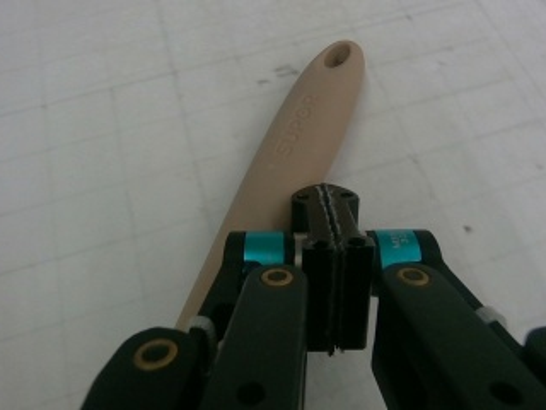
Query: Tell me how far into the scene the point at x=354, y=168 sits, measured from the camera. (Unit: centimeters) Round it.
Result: 12 cm
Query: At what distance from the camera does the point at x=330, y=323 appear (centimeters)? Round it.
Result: 7 cm
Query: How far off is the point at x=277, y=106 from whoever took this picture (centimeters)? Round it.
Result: 13 cm
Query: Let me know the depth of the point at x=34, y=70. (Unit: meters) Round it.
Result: 0.14 m
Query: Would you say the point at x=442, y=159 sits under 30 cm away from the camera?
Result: yep
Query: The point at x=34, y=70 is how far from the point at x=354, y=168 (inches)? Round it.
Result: 5 in
